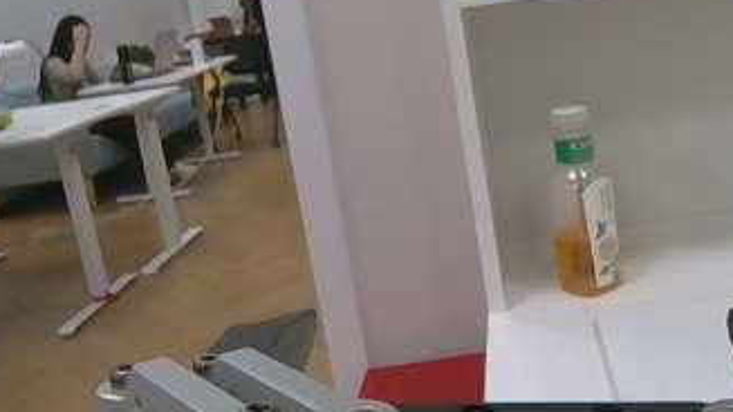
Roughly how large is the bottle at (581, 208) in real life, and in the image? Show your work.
Actual span ~ 20.6 cm
Edge pixels: (571, 105), (591, 295)
Apparent span = sqrt((591 - 571)**2 + (295 - 105)**2) = 191 px
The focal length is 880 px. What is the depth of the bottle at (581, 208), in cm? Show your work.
Depth = focal length * actual span / apparent span = 880 * 20.6 / 191 = 94.9 cm
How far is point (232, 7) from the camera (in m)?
5.760
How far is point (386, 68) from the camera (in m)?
1.150
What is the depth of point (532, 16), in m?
1.119
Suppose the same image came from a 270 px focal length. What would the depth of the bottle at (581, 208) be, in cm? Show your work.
Depth = focal length * actual span / apparent span = 270 * 20.6 / 191 = 29.1 cm
